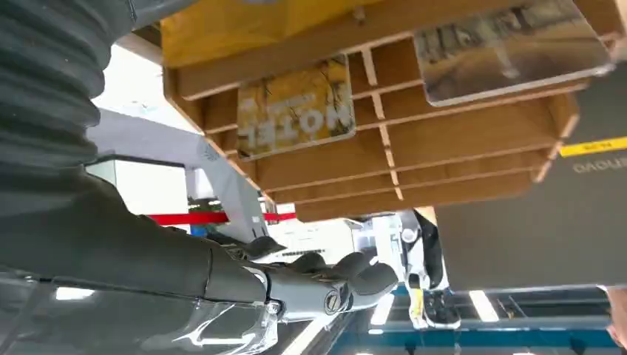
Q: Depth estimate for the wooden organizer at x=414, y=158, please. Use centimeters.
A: ~21 centimeters.
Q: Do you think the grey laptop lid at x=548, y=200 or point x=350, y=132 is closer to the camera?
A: Point x=350, y=132.
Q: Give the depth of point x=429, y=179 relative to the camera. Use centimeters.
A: ~23 centimeters.
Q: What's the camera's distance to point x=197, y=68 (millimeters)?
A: ~159 millimeters.
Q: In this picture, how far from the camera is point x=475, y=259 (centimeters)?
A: ~33 centimeters.
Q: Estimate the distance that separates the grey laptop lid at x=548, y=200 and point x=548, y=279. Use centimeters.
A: ~8 centimeters.
